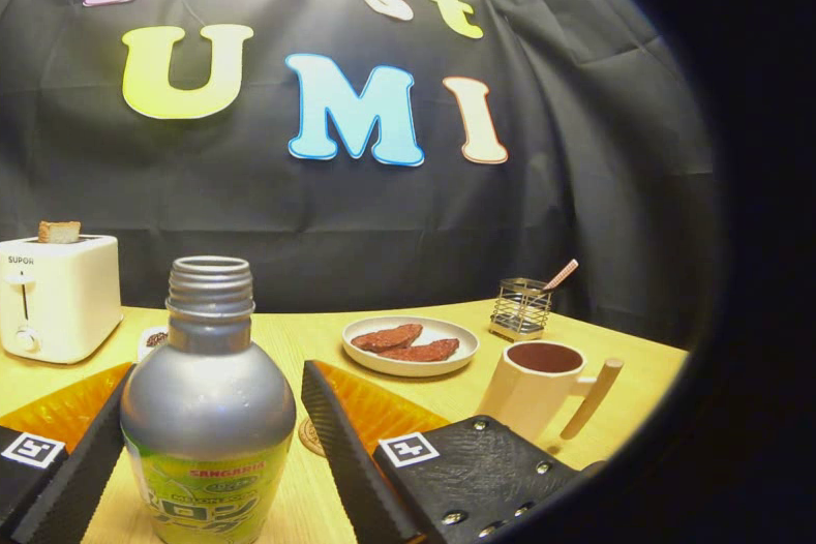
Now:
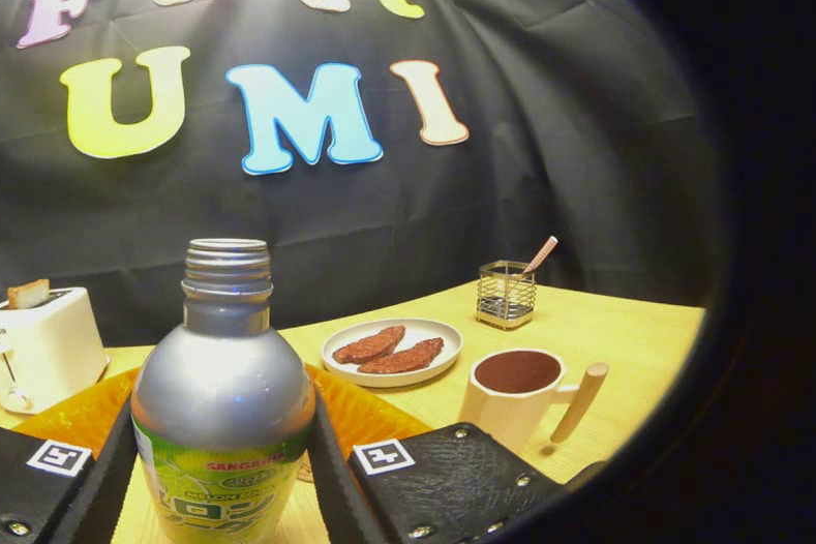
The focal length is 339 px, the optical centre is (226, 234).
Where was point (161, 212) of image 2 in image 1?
[201, 180]
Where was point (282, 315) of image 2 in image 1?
[301, 301]
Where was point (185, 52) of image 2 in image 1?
[249, 32]
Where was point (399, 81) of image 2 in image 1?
[450, 95]
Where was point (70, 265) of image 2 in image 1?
[99, 216]
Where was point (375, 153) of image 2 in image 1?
[417, 159]
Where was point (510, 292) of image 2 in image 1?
[524, 309]
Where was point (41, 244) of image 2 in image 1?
[73, 192]
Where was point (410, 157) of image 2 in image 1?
[448, 169]
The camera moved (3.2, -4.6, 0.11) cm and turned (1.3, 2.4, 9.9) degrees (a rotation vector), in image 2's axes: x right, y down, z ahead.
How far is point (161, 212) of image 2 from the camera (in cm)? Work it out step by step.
In image 1: (201, 180)
Lens distortion: too large to triangulate
Depth by eye ~ 66.7 cm
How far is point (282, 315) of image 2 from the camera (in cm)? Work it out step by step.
In image 1: (301, 301)
Lens distortion: too large to triangulate
Depth by eye ~ 68.0 cm
